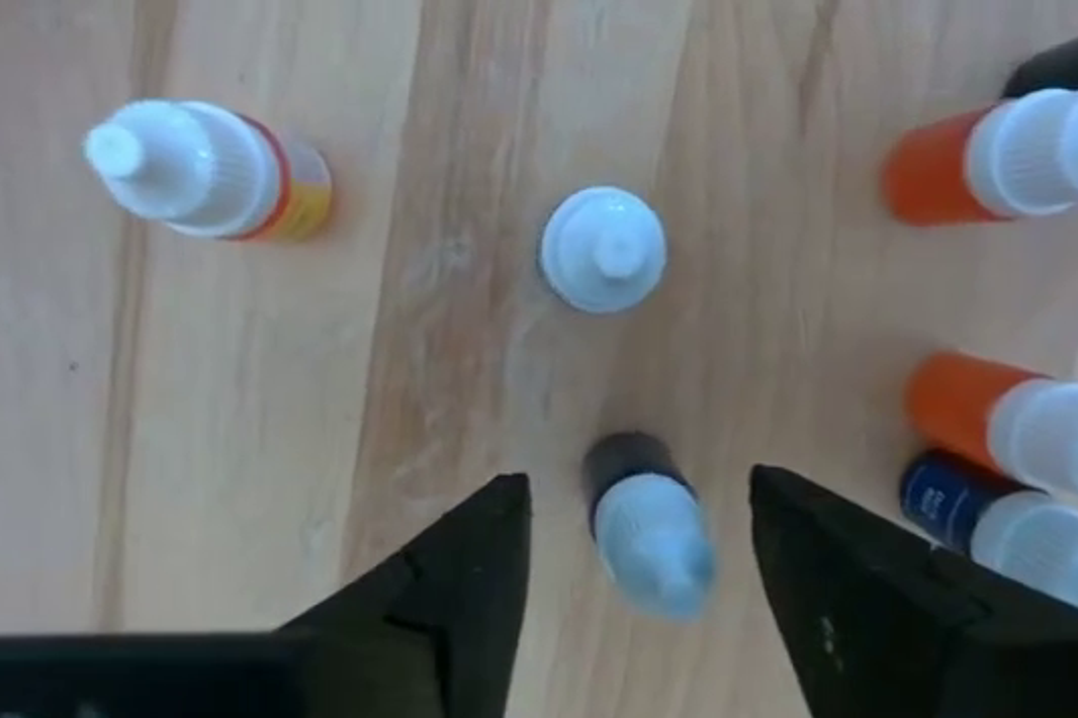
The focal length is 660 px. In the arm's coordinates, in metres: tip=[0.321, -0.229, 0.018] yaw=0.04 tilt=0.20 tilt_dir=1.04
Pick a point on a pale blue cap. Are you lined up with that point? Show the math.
Pale blue cap: pixel (644, 528)
Going straight down, the gripper lands at: (636, 485)
Offset right in the picture ≈ -0.003 m
Offset up in the picture ≈ 0.002 m
Picture right, in the arm's axes = (cos(yaw), sin(yaw)) = (cos(0.04), sin(0.04)) = (0.999, 0.040)
Picture up, in the arm's axes = (-sin(yaw), cos(yaw)) = (-0.040, 0.999)
Move = offset right * picture right + offset up * picture up = -0.003 * (0.999, 0.040) + 0.002 * (-0.040, 0.999) = (-0.003, 0.002) m
Goal = tip + move = (0.321, -0.229) + (-0.003, 0.002) = (0.318, -0.227) m
Length of the move = sqrt((-0.003)^2 + 0.002^2) = 0.004 m
Lined up (within 0.02 m)? 0.004 < 0.02, so yes
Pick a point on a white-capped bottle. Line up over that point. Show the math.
White-capped bottle: pixel (603, 247)
Going straight down, the gripper lands at: (636, 485)
Offset right in the picture ≈ -0.008 m
Offset up in the picture ≈ 0.039 m
Picture right, in the arm's axes = (cos(yaw), sin(yaw)) = (cos(0.04), sin(0.04)) = (0.999, 0.040)
Picture up, in the arm's axes = (-sin(yaw), cos(yaw)) = (-0.040, 0.999)
Move = offset right * picture right + offset up * picture up = -0.008 * (0.999, 0.040) + 0.039 * (-0.040, 0.999) = (-0.010, 0.039) m
Goal = tip + move = (0.321, -0.229) + (-0.010, 0.039) = (0.311, -0.190) m
Length of the move = sqrt((-0.010)^2 + 0.039^2) = 0.040 m
Lined up to begin with (within 0.02 m)? 0.040 >= 0.02, so no
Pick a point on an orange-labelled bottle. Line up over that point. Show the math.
Orange-labelled bottle: pixel (207, 172)
Going straight down, the gripper lands at: (636, 485)
Offset right in the picture ≈ -0.056 m
Offset up in the picture ≈ 0.048 m
Picture right, in the arm's axes = (cos(yaw), sin(yaw)) = (cos(0.04), sin(0.04)) = (0.999, 0.040)
Picture up, in the arm's axes = (-sin(yaw), cos(yaw)) = (-0.040, 0.999)
Move = offset right * picture right + offset up * picture up = -0.056 * (0.999, 0.040) + 0.048 * (-0.040, 0.999) = (-0.058, 0.046) m
Goal = tip + move = (0.321, -0.229) + (-0.058, 0.046) = (0.263, -0.183) m
Length of the move = sqrt((-0.058)^2 + 0.046^2) = 0.074 m
Lined up to begin with (within 0.02 m)? 0.074 >= 0.02, so no
